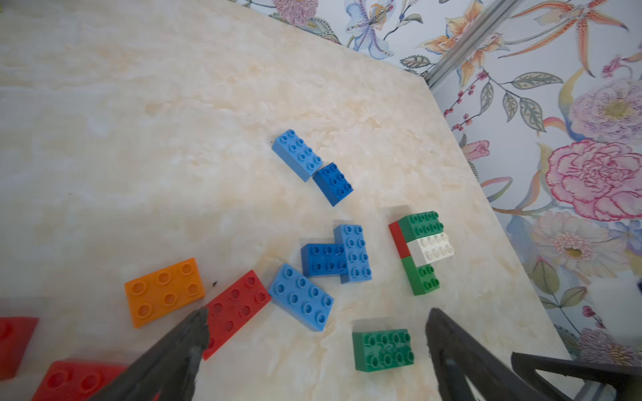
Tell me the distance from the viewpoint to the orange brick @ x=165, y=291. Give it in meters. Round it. 0.17 meters
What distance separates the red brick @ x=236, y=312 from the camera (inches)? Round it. 7 inches
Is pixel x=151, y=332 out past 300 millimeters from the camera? no
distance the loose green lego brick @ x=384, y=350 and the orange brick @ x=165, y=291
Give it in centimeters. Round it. 21 centimeters
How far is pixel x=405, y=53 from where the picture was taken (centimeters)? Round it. 61 centimeters
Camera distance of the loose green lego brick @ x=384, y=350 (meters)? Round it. 0.23 meters
